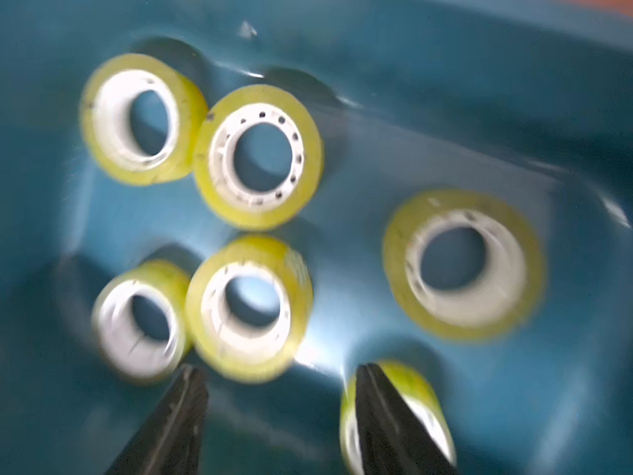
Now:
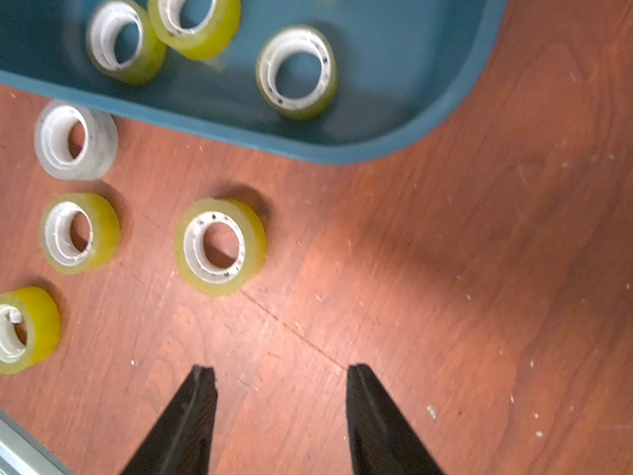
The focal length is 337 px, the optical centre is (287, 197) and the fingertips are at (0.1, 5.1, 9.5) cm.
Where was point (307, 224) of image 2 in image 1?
out of view
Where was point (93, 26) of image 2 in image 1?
[103, 302]
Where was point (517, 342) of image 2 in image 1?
out of view
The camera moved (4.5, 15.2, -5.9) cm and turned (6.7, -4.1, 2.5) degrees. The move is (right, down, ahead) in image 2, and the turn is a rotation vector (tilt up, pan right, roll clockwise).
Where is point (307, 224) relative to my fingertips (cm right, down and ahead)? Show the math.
In image 1: out of view, so can't triangulate
Depth: about 18.3 cm
Right of the camera = (x - centre x) * depth / focal length = (307 - 287) * 18.3 / 337 = 1.1 cm
Down from the camera = (y - centre y) * depth / focal length = (224 - 197) * 18.3 / 337 = 1.5 cm
From the fingertips = (right, down, depth) - fingertips = (1.1, 1.5, 18.3) - (0.1, 5.1, 9.5) = (1.0, -3.6, 8.8) cm
Would the fingertips close on that exact spot? no
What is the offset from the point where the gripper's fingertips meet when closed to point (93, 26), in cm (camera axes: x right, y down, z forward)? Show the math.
In image 1: (103, 302)
Lens distortion: small
Without the rotation = (103, 302) rotated by (-6.7, 4.1, -2.5) degrees = (131, 350)
Parallax in y = 350 - 26 = 324 px
Pixels from centre = 350 - 197 = 153 px
Depth = (focal length * move down - pixels from centre * move ahead) / parallax = (337 * 15.2 - 153 * (-5.9)) / 324 = (5122.4 - (-902.7)) / 324 = 6025.1 / 324 = 18.6 cm
Right of the camera: about -10.7 cm
Down from the camera: about -8.8 cm
From the fingertips = (right, down, depth) - fingertips = (-10.7, -8.8, 18.6) - (0.1, 5.1, 9.5) = (-10.8, -13.9, 9.1) cm
Would the fingertips close on that exact spot? no
